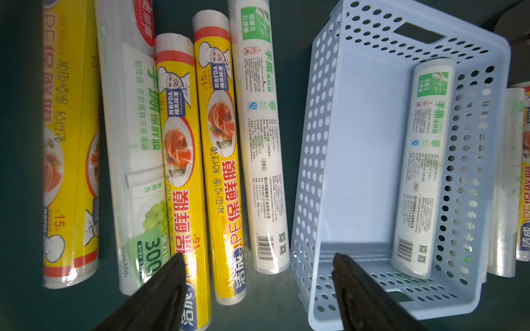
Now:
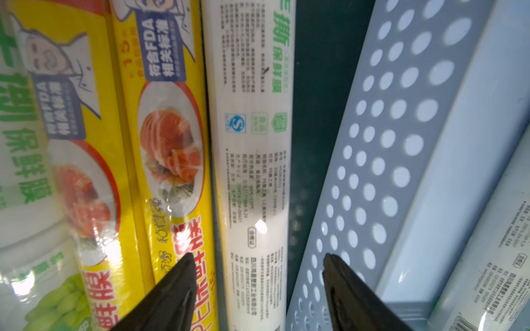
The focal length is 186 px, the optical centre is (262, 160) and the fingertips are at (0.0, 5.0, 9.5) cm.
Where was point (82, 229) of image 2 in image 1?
[177, 163]
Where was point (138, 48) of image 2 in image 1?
[210, 77]
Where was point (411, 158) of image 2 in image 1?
[330, 113]
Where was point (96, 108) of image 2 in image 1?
[189, 103]
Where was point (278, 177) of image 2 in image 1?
[274, 132]
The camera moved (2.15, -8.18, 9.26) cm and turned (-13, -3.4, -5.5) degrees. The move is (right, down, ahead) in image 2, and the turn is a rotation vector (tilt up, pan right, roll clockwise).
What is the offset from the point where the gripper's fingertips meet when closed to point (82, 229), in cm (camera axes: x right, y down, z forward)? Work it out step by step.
Match in image 1: (177, 163)
Lens distortion: small
With the camera's turn undone = (177, 163) rotated by (13, 3.4, 5.5) degrees = (190, 113)
Parallax in y = 113 - 229 = -116 px
Pixels from centre = 113 - 160 = -47 px
Depth = (focal length · move down - pixels from centre · move ahead) / parallax = (186 · (-8.18) - (-47) · 9.26) / (-116) = (-1521.48 - (-435.22)) / (-116) = -1086.26 / (-116) = 9.4 cm
Right of the camera ≈ -9.2 cm
Down from the camera ≈ 3.3 cm
From the fingertips = (right, down, depth) - fingertips = (-9.2, 3.3, 9.4) - (0.0, 5.0, 9.5) = (-9.2, -1.7, -0.1) cm
Would closing now pinch that exact spot? no
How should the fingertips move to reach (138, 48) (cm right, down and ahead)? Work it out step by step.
Match in image 1: (210, 77)
Lens distortion: small
With the camera's turn undone = (210, 77) rotated by (13, 3.4, 5.5) degrees = (226, 16)
Parallax in x = 226 - 138 = 88 px
Pixels from centre = 226 - 262 = -36 px
Depth = (focal length · move right - pixels from centre · move ahead) / parallax = (186 · 2.15 - (-36) · 9.26) / 88 = (399.9 - (-333.36)) / 88 = 733.26 / 88 = 8.3 cm
Right of the camera ≈ -5.6 cm
Down from the camera ≈ -4.7 cm
From the fingertips = (right, down, depth) - fingertips = (-5.6, -4.7, 8.3) - (0.0, 5.0, 9.5) = (-5.6, -9.7, -1.2) cm
Would closing now pinch that exact spot? no
